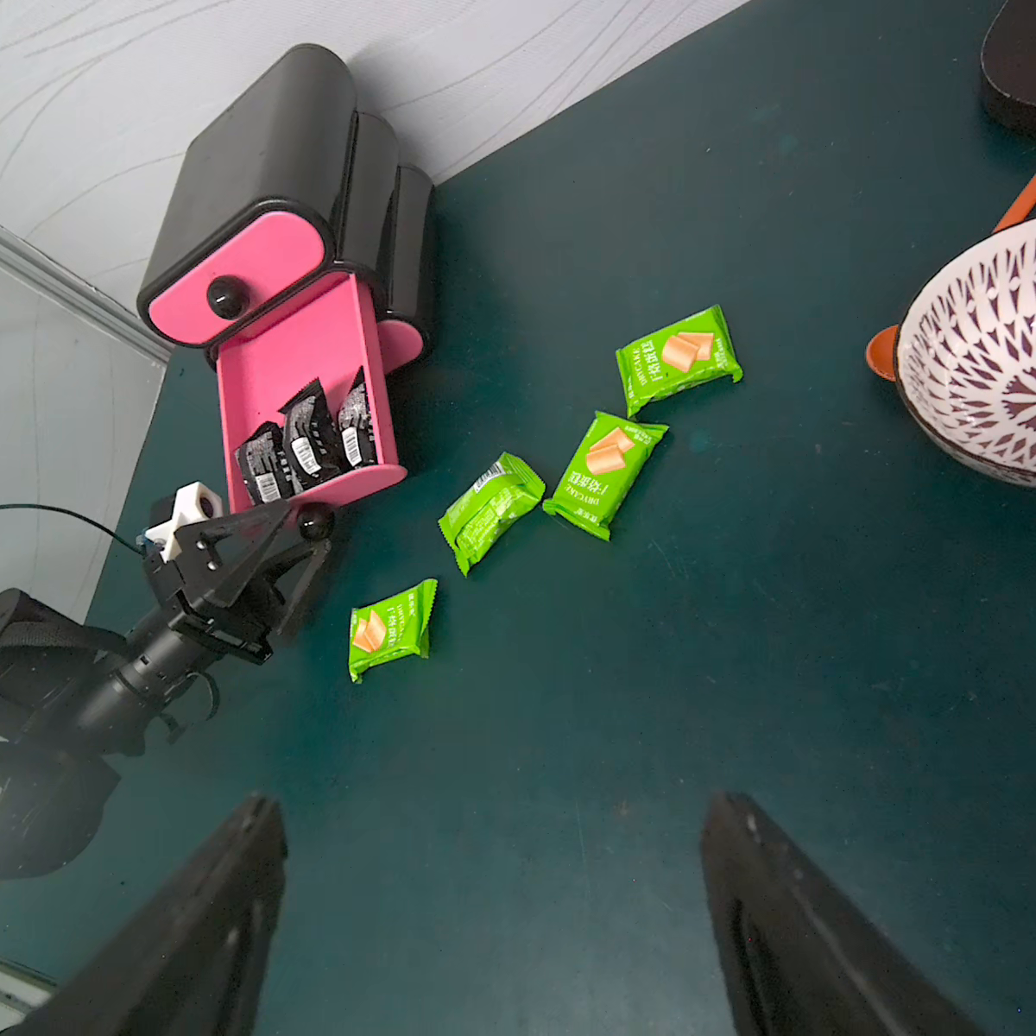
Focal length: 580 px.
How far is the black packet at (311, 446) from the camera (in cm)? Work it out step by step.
Actual size ≈ 7.1 cm
Opposite edges: (294, 396), (324, 482)
Size in pixels = √((324 − 294)² + (482 − 396)²) = 91 px
Distance = focal length × actual size / size in pixels = 580 × 7.1 / 91 = 45.3 cm
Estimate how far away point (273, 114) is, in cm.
47.4
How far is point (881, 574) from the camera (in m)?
0.287
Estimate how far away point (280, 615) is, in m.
0.454
